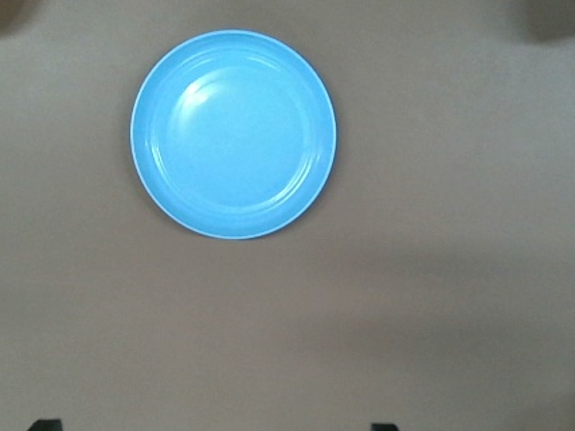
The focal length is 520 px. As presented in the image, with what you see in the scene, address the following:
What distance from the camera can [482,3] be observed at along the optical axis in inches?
20.50

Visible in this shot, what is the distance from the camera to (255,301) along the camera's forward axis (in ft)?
1.816

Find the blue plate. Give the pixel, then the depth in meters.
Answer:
(233, 133), 0.518 meters

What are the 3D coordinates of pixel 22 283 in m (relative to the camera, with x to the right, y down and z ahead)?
(-0.284, 0.073, 0.535)

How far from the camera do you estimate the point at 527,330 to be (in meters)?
0.578

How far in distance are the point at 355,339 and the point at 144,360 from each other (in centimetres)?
23.3

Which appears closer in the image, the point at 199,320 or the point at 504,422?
the point at 199,320

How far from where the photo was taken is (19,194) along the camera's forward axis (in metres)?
0.520

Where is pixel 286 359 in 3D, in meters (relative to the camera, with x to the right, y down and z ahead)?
(-0.001, 0.159, 0.566)

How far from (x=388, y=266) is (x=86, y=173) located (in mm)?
328

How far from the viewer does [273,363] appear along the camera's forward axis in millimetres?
566

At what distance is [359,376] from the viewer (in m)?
0.575

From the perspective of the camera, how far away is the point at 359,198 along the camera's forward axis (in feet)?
1.780

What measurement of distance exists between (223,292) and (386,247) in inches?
7.01

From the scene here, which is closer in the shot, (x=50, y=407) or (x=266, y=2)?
(x=266, y=2)

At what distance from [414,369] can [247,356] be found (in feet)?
0.610

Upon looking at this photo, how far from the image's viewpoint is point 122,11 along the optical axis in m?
0.500
